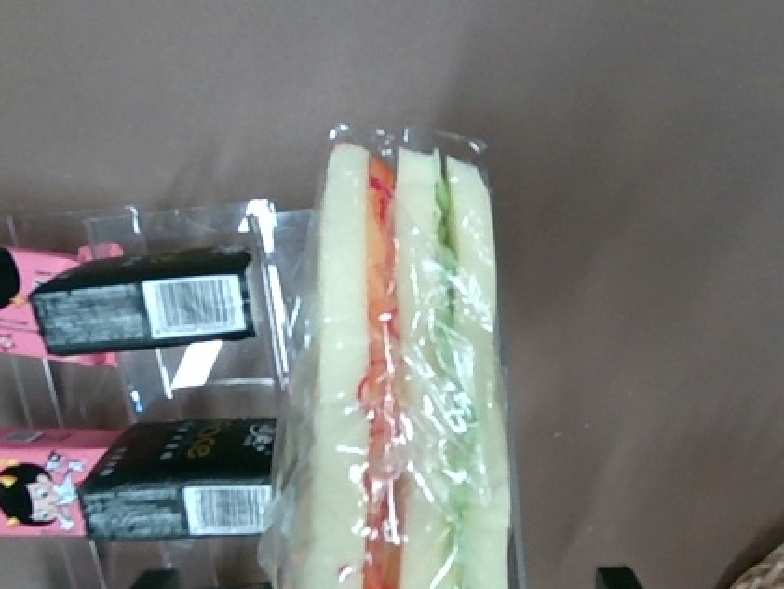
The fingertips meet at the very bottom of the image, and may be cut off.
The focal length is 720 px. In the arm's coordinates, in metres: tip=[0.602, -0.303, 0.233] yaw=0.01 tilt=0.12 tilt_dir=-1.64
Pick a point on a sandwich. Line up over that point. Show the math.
Sandwich: pixel (397, 478)
Going straight down, the gripper lands at: (395, 575)
Offset right in the image ≈ 0.000 m
Offset up in the image ≈ 0.016 m
Image right, in the arm's axes = (cos(yaw), sin(yaw)) = (cos(0.01), sin(0.01)) = (1.000, 0.010)
Image up, in the arm's axes = (-sin(yaw), cos(yaw)) = (-0.010, 1.000)
Move = offset right * image right + offset up * image up = 0.000 * (1.000, 0.010) + 0.016 * (-0.010, 1.000) = (0.000, 0.016) m
Target = tip + move = (0.602, -0.303) + (0.000, 0.016) = (0.602, -0.287) m
Length of the move = sqrt(0.000^2 + 0.016^2) = 0.016 m
Lined up before moving (within 0.02 m)? 0.016 < 0.02, so yes
